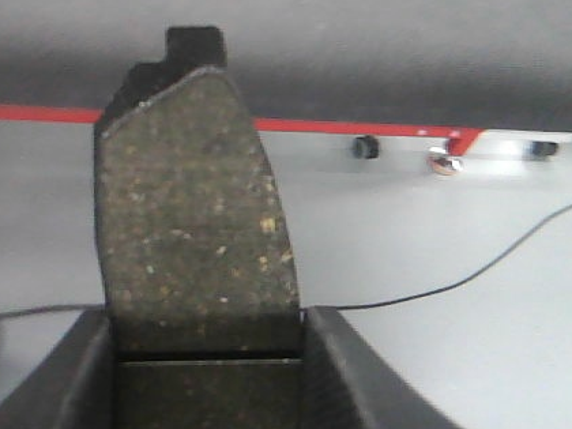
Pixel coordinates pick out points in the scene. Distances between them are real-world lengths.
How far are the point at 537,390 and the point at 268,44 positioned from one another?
99.6 cm

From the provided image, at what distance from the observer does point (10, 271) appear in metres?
1.135

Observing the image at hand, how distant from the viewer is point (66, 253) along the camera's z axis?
1184 mm

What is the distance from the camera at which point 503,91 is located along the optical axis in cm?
57.5

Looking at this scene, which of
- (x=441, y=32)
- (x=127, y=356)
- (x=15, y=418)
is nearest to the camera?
(x=15, y=418)

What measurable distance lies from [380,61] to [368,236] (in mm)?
873

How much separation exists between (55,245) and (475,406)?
0.792 metres

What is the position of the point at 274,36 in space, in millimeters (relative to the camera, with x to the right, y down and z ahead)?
(-9, -138, 515)

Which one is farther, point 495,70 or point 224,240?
point 495,70

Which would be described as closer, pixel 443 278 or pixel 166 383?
pixel 166 383

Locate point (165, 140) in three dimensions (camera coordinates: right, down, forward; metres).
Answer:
(-0.021, -0.013, 0.113)

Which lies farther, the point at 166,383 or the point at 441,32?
the point at 441,32

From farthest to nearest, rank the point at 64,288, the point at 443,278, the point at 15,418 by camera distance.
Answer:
the point at 443,278
the point at 64,288
the point at 15,418

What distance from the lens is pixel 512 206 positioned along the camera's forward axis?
5.088 ft

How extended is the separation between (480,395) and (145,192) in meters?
1.224

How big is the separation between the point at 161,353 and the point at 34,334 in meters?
1.063

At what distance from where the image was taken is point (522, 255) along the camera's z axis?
147.0 centimetres

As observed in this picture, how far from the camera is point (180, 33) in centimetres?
12.2

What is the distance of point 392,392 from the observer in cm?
9.2

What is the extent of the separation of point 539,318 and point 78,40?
116.4cm

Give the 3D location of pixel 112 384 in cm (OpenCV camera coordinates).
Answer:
(-2.9, 2.8, 11.0)

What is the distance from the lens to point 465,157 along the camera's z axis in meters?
1.605

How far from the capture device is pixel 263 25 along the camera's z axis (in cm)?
51.6
